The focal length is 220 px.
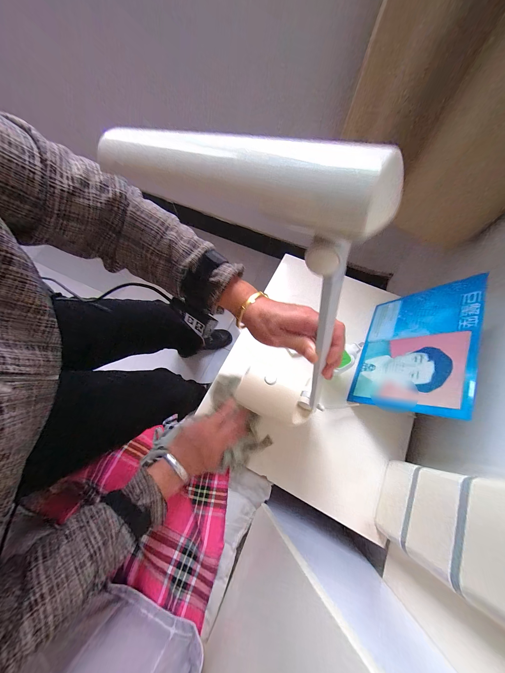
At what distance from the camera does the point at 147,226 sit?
0.251m

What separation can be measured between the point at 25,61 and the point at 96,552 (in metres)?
1.462

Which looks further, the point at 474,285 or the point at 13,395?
the point at 474,285

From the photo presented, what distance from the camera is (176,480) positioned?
1.128 feet

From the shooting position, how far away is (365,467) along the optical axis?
41.4 cm

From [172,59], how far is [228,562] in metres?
1.289

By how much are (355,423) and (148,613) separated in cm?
44.3

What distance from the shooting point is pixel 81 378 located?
1.455 ft

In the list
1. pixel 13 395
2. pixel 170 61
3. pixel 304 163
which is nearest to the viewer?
pixel 304 163

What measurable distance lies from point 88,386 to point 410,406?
588mm

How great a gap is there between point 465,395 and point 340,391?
0.650 feet

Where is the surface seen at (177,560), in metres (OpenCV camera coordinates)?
(-0.117, 0.352, 0.342)

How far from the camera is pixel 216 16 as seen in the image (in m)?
0.517

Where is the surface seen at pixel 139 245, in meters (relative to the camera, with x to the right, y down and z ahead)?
(-0.132, -0.106, 0.254)

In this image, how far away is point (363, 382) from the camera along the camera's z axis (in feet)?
1.435

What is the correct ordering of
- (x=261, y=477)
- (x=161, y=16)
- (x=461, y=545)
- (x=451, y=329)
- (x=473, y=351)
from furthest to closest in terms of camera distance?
(x=161, y=16), (x=261, y=477), (x=451, y=329), (x=473, y=351), (x=461, y=545)

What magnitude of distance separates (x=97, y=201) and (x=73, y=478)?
1.549ft

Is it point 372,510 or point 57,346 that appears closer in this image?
point 57,346

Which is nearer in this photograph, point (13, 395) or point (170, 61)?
point (13, 395)

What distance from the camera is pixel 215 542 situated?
34.8 cm

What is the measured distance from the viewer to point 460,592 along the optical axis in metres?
0.223

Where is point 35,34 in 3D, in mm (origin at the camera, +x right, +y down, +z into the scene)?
(-711, -990, 715)

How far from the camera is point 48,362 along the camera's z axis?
225mm
